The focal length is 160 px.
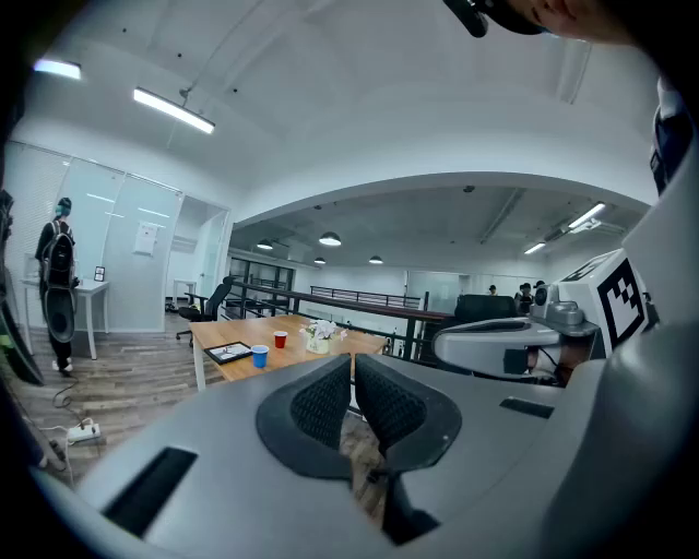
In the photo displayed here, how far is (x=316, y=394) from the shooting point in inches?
2.69

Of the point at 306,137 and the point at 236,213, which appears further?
the point at 236,213

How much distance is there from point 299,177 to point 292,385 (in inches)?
103.87

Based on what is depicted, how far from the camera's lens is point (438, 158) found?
1197mm

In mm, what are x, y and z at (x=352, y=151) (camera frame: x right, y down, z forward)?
(27, -1500, 1700)

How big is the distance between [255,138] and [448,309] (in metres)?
7.28

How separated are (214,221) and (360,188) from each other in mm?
3598

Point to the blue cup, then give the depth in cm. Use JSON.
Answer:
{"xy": [259, 355], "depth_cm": 58.8}

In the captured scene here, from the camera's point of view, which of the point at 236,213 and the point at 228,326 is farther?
the point at 236,213

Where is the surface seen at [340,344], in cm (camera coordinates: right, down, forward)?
(-6.3, 44.2, 101.6)

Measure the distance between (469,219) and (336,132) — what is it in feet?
12.53

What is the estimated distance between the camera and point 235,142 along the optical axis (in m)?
2.24

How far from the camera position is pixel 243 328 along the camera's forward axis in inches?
39.31

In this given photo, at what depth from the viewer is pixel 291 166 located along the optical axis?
7.534ft

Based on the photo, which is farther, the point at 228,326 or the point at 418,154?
the point at 418,154

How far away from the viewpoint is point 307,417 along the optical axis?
6.0 centimetres

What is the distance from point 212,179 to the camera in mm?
2330

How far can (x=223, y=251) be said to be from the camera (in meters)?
2.83
